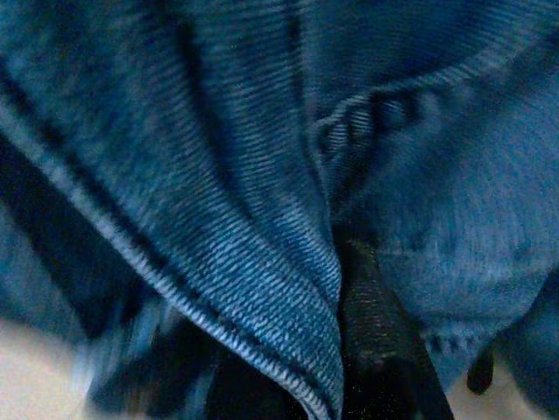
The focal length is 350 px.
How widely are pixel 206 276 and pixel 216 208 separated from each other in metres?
0.01

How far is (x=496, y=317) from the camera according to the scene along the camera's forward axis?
10.9 centimetres

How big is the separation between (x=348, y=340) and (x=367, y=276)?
0.02 metres

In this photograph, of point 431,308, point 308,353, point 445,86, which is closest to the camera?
point 308,353

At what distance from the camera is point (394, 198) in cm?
8.7

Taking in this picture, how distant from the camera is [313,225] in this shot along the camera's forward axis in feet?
0.21

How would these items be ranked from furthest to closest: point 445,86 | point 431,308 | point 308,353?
1. point 431,308
2. point 445,86
3. point 308,353

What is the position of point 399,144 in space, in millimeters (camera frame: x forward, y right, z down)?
(90, 31, -15)

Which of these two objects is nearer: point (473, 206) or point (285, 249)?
point (285, 249)

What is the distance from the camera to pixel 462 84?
7.9cm

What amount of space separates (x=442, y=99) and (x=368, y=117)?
0.68 inches

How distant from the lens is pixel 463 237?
9.5 cm

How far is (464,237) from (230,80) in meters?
0.07

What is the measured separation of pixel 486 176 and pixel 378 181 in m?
0.03

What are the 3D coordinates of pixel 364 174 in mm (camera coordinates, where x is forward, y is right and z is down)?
(85, 21, -7)

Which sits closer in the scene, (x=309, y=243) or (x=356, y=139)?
(x=309, y=243)

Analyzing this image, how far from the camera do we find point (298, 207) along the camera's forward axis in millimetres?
62

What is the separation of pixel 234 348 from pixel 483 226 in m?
0.08

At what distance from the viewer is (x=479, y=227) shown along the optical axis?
0.325 ft

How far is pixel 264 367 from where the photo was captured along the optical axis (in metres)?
0.05

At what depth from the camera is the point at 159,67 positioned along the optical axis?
0.06 metres

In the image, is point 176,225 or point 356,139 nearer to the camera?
point 176,225

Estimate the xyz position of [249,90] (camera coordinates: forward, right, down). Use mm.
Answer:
(60, -5, -20)
